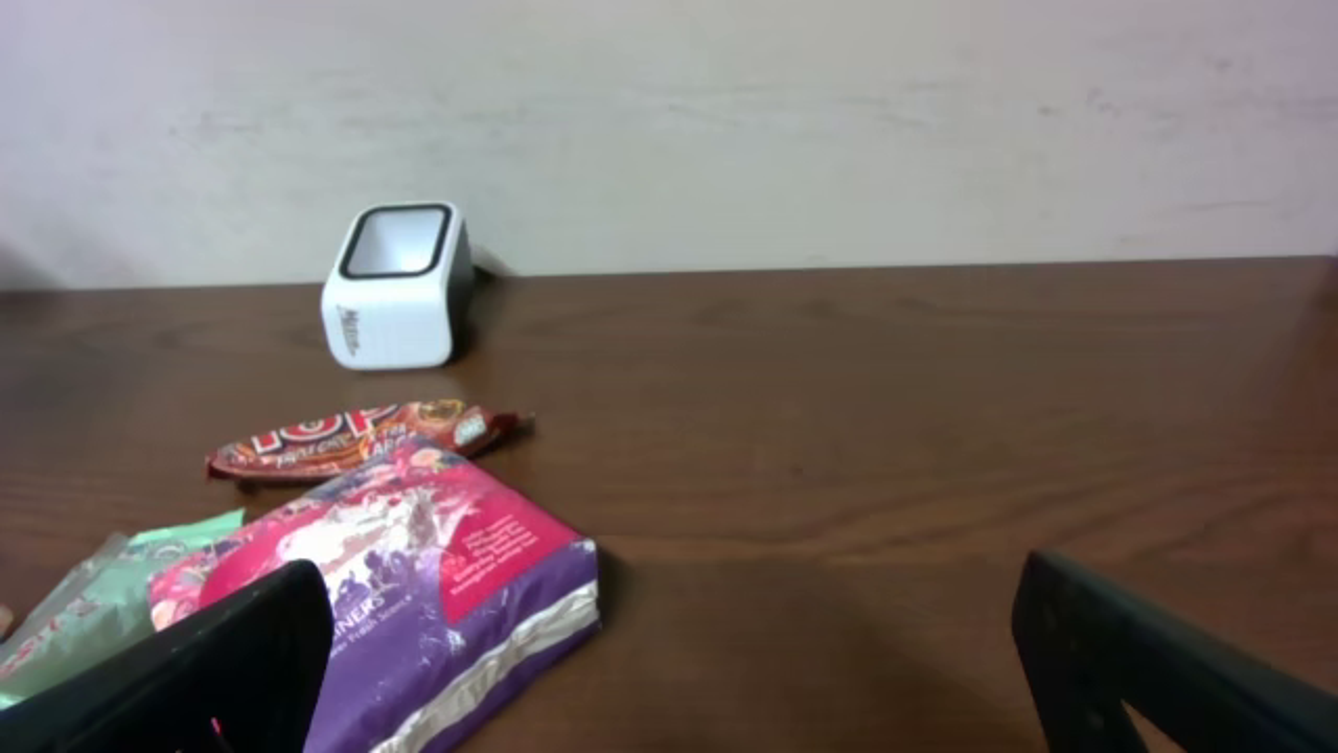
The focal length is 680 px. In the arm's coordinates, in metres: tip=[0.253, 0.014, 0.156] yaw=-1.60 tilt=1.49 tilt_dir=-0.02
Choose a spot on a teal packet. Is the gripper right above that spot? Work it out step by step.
Teal packet: pixel (90, 618)
Where the gripper would land: below the image
Gap right in the image: about -0.223 m
Gap up in the image: about 0.108 m
Image right, in the arm's axes = (cos(yaw), sin(yaw)) = (cos(-1.60), sin(-1.60)) = (-0.029, -1.000)
Image up, in the arm's axes = (-sin(yaw), cos(yaw)) = (1.000, -0.029)
Move = gap right * image right + gap up * image up = -0.223 * (-0.029, -1.000) + 0.108 * (1.000, -0.029) = (0.114, 0.220) m
New position = tip + move = (0.253, 0.014) + (0.114, 0.220) = (0.367, 0.234) m
Length of the move = sqrt(0.114^2 + 0.220^2) = 0.248 m
Lined up (within 0.02 m)? 0.248 >= 0.02, so no
